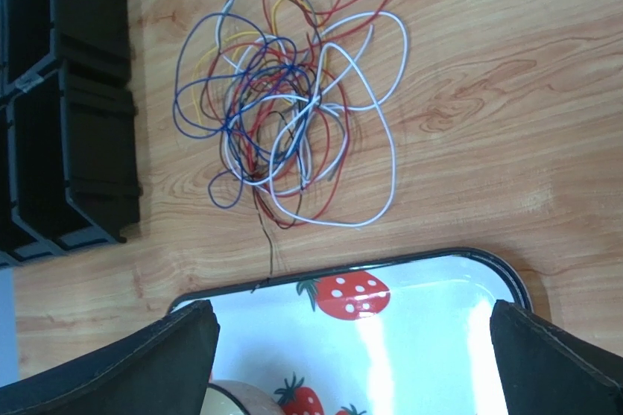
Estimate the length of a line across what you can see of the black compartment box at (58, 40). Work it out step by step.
Actual size: about 13.9 cm
Edges: (2, 40), (128, 40)
Size in pixels = 128 - 2 = 126 px
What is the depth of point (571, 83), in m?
0.28
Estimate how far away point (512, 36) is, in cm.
29.8
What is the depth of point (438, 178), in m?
0.33
